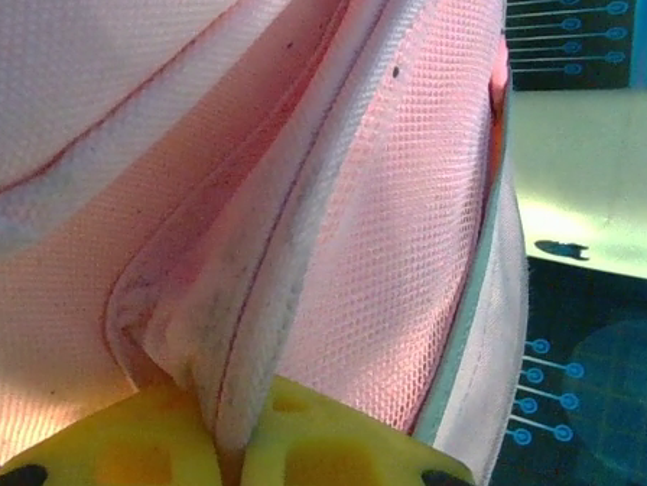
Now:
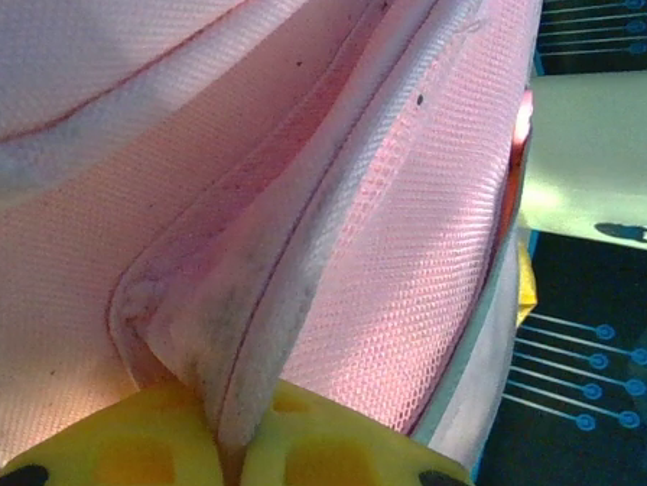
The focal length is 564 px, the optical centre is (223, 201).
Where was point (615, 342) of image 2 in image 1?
[551, 356]
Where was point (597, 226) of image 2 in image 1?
[537, 243]
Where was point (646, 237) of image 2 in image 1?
[582, 255]
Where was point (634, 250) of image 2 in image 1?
[571, 268]
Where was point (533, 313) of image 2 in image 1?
hidden
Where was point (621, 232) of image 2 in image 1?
[558, 249]
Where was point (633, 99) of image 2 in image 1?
[571, 117]
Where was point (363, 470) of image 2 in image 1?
on the gripper
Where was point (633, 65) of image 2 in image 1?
[569, 85]
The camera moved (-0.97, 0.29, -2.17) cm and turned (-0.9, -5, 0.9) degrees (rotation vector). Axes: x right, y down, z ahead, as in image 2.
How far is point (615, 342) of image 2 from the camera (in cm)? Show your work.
Same point in image 1: (551, 356)
Lens distortion: small
Corrected for the turn = (551, 356) rotated by (0.9, 5, -0.9) degrees = (621, 349)
Shift in y = 349 - 342 = 7 px, too small to triangulate
Estimated depth ≈ 66.3 cm
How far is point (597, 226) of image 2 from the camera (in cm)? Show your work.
Same point in image 1: (537, 243)
Lens distortion: small
Corrected for the turn = (537, 243) rotated by (0.9, 5, -0.9) degrees = (605, 231)
Shift in x = 605 - 597 = 8 px, too small to triangulate
Estimated depth ≈ 47.2 cm
